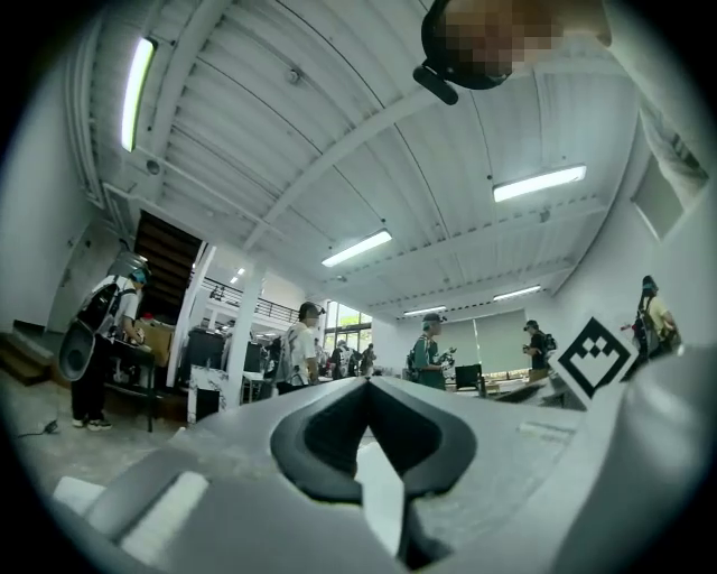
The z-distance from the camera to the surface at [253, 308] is 2.40m.
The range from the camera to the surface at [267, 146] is 1.19m.
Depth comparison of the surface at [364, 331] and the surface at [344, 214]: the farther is the surface at [364, 331].
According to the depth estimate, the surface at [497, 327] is 4.30m from the camera.
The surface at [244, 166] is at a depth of 1.34m.
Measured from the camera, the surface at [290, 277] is 3.10m away.
